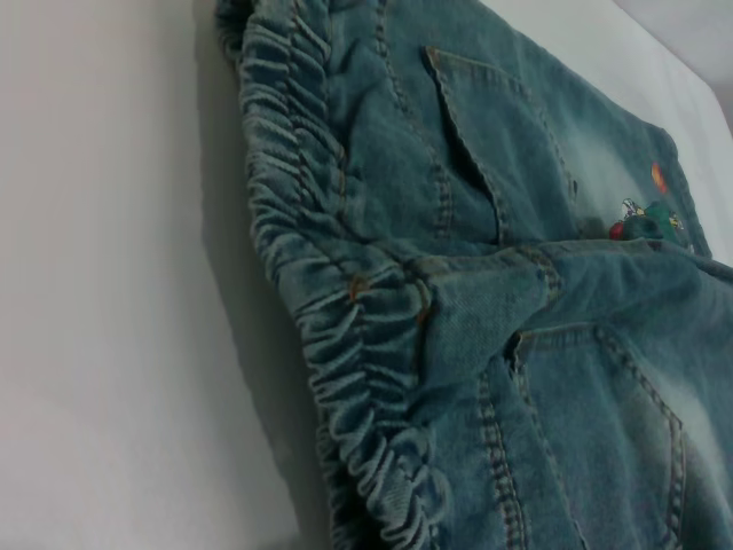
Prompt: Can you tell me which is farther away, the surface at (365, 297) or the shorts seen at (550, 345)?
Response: the shorts seen at (550, 345)

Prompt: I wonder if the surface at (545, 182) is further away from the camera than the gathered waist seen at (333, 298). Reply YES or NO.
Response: YES

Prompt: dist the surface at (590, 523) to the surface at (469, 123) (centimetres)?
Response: 18.7 centimetres

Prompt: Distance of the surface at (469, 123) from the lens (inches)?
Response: 13.2 inches

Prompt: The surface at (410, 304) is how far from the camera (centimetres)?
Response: 20.7 centimetres

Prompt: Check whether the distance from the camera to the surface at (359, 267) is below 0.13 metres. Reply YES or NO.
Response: NO

